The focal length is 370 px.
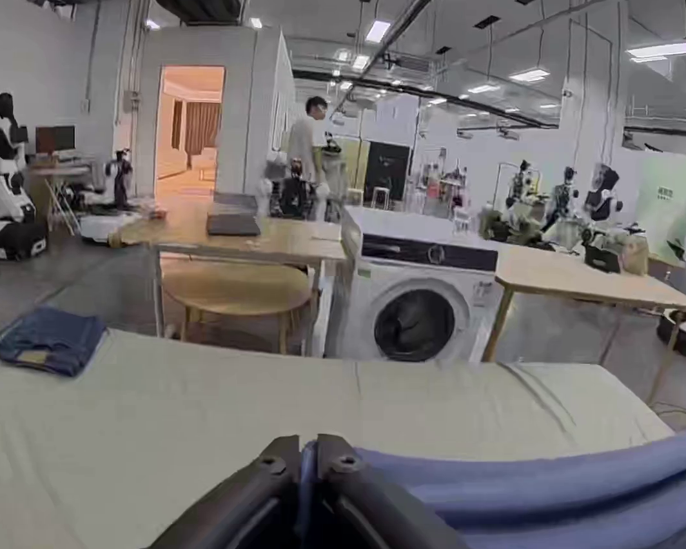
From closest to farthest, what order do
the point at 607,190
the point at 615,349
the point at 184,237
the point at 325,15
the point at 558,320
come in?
the point at 184,237 → the point at 615,349 → the point at 558,320 → the point at 607,190 → the point at 325,15

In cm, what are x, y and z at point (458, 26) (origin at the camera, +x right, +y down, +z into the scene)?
(316.0, -637.5, 788.5)

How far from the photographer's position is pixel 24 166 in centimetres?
254.8

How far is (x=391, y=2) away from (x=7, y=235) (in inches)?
358.89

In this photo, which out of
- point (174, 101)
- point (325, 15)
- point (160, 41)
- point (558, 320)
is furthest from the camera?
point (325, 15)

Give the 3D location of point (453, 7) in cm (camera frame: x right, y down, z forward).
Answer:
(285.8, -642.3, 719.5)

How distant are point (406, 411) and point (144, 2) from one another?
6855 mm

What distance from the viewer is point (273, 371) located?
0.918m

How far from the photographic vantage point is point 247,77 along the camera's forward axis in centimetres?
537.4

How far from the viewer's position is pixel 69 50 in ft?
12.625

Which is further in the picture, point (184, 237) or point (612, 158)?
point (612, 158)

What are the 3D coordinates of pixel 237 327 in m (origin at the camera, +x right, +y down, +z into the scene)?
(-0.639, 0.324, 2.159)

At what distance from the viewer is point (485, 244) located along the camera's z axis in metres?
1.468

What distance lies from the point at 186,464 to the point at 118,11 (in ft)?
21.098

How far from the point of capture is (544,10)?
5.904 meters

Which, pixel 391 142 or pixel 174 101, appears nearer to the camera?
pixel 174 101

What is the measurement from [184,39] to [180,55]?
0.969 ft

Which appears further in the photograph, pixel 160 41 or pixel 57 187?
pixel 160 41

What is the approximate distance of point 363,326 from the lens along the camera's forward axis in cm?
147.5

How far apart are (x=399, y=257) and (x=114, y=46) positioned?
228.20 inches

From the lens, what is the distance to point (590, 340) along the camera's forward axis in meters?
2.812

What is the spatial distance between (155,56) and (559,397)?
6807 mm

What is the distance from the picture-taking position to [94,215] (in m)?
3.204
